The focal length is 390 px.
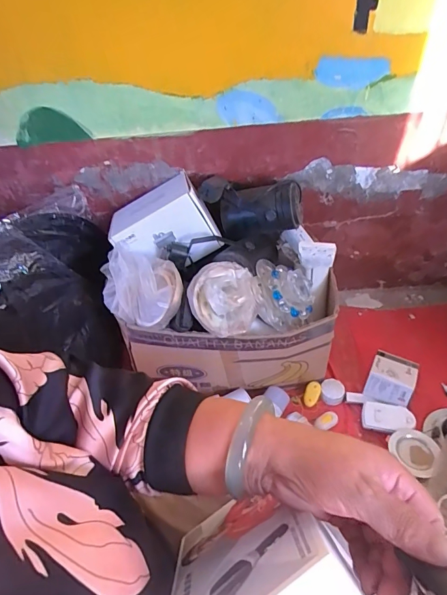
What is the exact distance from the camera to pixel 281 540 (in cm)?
25.3

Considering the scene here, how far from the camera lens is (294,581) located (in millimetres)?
210

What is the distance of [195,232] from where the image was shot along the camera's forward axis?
2.626 ft

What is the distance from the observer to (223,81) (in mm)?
925

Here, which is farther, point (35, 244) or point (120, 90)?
point (35, 244)

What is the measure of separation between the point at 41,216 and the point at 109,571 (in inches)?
29.66

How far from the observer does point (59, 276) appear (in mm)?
848

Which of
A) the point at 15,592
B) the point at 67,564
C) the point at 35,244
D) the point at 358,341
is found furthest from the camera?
the point at 358,341

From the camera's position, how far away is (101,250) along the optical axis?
36.14 inches

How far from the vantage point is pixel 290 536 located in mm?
251

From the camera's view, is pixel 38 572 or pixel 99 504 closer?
pixel 38 572

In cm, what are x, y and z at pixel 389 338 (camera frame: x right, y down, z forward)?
(44.1, 10.8, 102.7)

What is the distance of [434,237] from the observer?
39.69 inches

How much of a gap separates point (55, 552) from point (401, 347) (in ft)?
3.17

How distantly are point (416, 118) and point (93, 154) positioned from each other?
2.214 ft

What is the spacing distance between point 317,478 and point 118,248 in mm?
588

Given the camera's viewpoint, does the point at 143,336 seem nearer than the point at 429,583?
No

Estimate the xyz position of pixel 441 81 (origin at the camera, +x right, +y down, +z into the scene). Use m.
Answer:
(0.408, -0.405, 0.722)

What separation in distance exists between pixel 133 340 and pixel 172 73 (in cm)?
53.2

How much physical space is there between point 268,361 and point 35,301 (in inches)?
20.00

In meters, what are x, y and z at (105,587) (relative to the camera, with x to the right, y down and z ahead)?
(-0.066, 0.163, 0.218)

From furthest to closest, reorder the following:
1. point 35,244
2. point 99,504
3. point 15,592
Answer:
point 35,244
point 99,504
point 15,592

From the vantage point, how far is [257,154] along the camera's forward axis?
2.672 feet
